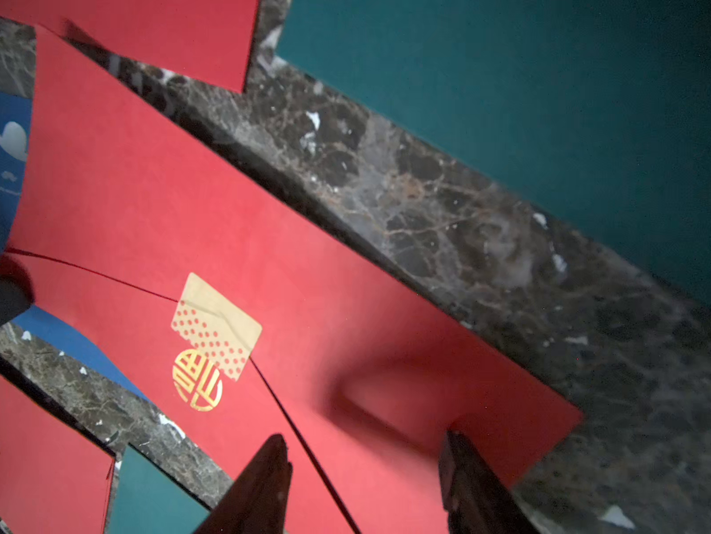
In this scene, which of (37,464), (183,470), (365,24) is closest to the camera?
(365,24)

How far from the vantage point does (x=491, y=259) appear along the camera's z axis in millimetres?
84

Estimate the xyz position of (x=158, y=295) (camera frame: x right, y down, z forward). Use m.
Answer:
(-0.082, 0.011, 0.125)

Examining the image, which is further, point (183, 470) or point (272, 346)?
point (183, 470)

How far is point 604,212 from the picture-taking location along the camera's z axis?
7.3 cm

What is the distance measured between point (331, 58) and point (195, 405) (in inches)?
5.29

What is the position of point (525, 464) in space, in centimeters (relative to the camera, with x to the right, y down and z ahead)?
(5.1, 5.5, 8.7)

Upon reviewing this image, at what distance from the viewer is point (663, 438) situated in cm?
7.6

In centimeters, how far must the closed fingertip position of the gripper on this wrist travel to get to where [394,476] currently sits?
2.0

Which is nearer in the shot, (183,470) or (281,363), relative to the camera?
(281,363)

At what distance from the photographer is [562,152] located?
0.075 m

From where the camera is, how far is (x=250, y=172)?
0.348ft

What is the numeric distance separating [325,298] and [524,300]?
0.060 metres

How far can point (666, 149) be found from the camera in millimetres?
68

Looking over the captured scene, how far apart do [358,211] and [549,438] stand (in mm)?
84

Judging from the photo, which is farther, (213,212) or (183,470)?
(183,470)

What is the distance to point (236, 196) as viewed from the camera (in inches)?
4.15

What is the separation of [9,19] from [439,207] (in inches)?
7.85

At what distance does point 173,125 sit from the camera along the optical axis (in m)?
0.109

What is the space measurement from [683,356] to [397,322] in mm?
72

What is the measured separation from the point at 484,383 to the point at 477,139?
0.213 ft

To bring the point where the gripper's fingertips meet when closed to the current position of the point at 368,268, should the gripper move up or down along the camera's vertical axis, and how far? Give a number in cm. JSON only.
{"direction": "up", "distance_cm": 5.2}

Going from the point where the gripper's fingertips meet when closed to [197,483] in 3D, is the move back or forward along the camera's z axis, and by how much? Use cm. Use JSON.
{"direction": "forward", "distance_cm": 4.6}

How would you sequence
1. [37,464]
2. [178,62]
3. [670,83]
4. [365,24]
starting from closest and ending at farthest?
[670,83] < [365,24] < [178,62] < [37,464]

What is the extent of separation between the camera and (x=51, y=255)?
0.464 feet

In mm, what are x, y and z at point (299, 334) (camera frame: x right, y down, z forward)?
(-20, 23, 106)

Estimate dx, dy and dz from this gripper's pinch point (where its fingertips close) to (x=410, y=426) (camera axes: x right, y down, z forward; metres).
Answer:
(0.015, -0.004, 0.003)
